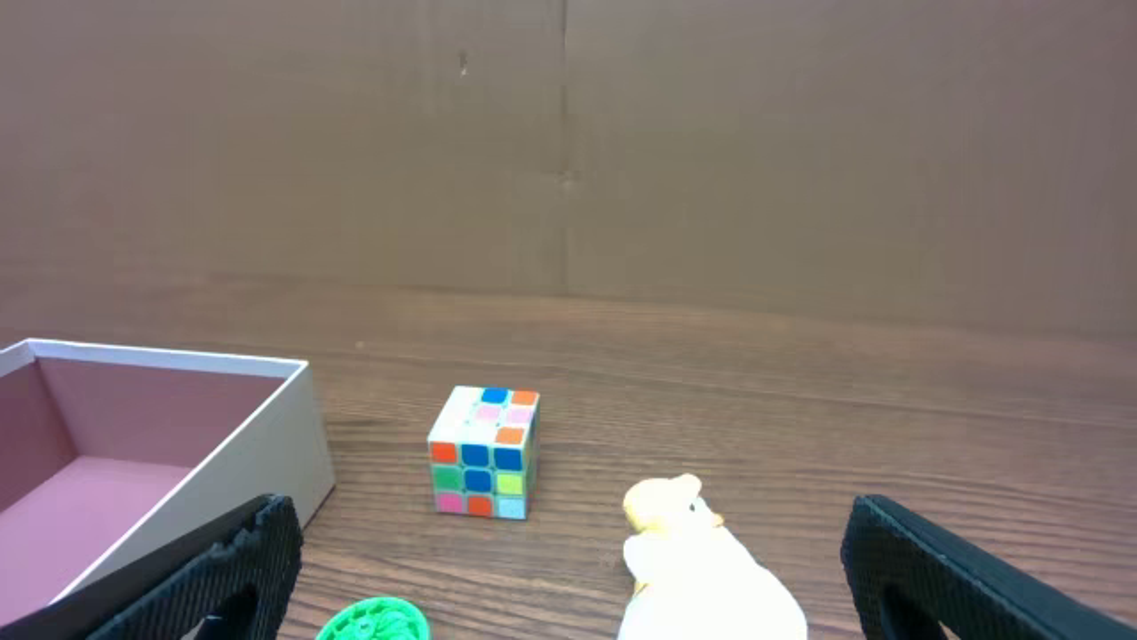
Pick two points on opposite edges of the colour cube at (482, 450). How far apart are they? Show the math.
Real size ≈ 7.8 cm
Edges: (479, 515), (485, 389)
Apparent size = √((485 - 479)² + (515 - 389)²) = 126 px
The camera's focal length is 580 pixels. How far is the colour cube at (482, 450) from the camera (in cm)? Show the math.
Distance = focal length · real size / apparent size = 580 · 7.8 / 126 = 35.9 cm
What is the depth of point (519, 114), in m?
0.568
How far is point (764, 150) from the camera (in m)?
0.550
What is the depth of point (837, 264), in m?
0.583
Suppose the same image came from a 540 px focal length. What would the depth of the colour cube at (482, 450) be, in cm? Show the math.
Distance = focal length · real size / apparent size = 540 · 7.8 / 126 = 33.4 cm
